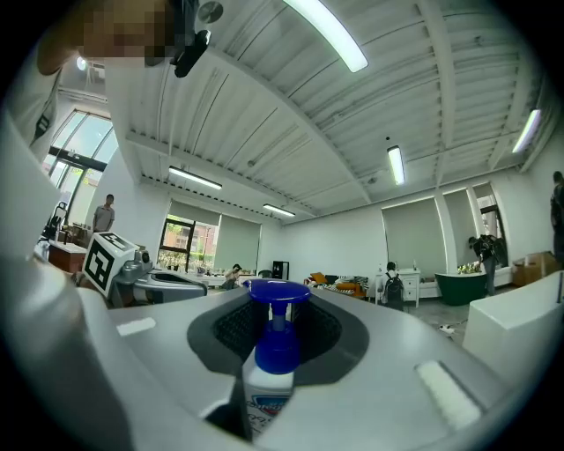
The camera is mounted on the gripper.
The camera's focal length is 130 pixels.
Of pixel column 277, row 115 and pixel column 187, row 222, the shallower in depth is pixel column 277, row 115.
The range from the camera to pixel column 300, row 235 is 5.27 m.
The range from the camera to pixel column 348, row 195 is 3.51 m.
Between pixel column 291, row 151 and pixel column 241, row 111, the lens is nearest to pixel column 241, row 111.
